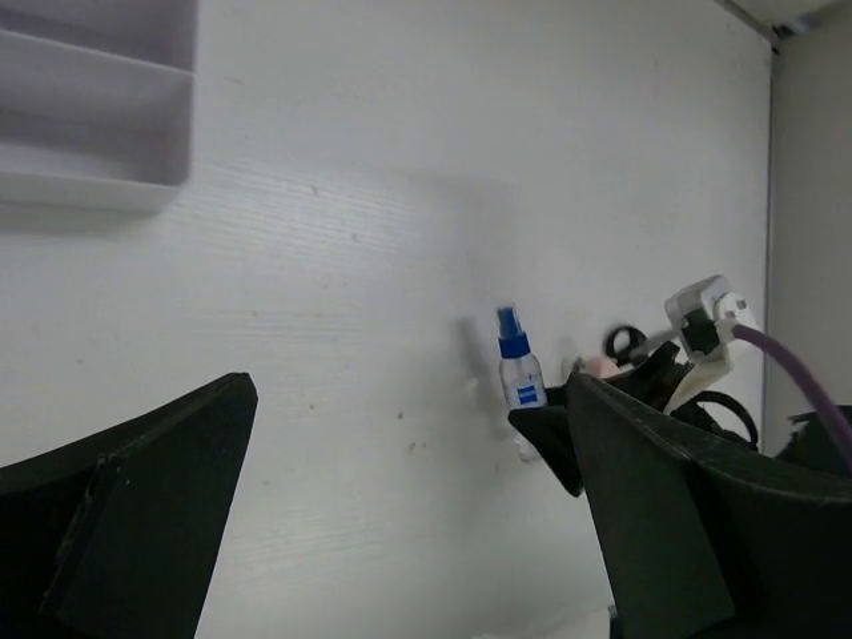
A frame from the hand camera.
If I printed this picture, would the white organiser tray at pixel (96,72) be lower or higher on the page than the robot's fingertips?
Higher.
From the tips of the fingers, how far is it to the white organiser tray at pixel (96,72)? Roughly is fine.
About 20 cm.
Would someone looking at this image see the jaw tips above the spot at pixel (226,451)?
Yes.
